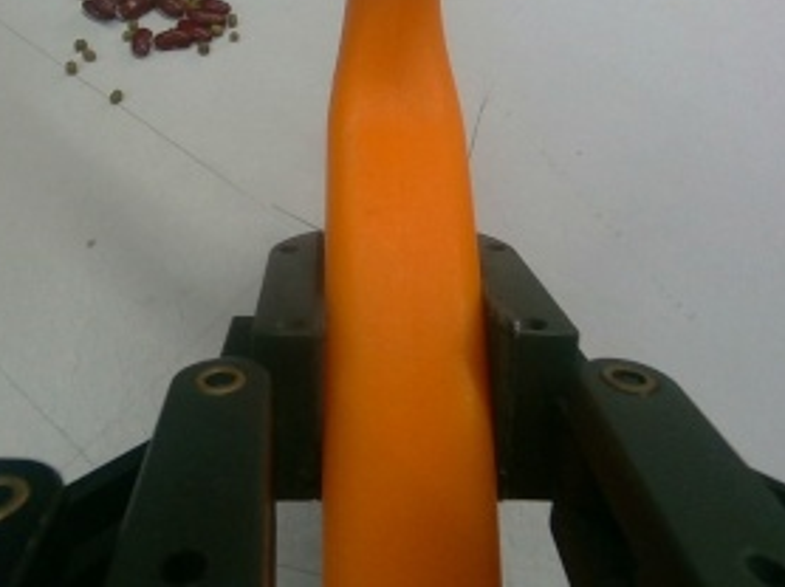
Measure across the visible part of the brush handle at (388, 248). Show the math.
Real size ≈ 2.3 cm
Opposite edges: (326, 248), (478, 248)
Size in the image = 478 - 326 = 152 px
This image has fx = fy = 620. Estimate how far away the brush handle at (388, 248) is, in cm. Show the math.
Distance = focal length × real size / size in the image = 620 × 2.3 / 152 = 9.4 cm
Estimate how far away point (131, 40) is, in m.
0.248
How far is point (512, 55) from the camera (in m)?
0.261
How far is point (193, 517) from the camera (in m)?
0.051
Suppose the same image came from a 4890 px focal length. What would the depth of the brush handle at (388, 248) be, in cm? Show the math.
Distance = focal length × real size / size in the image = 4890 × 2.3 / 152 = 74.0 cm
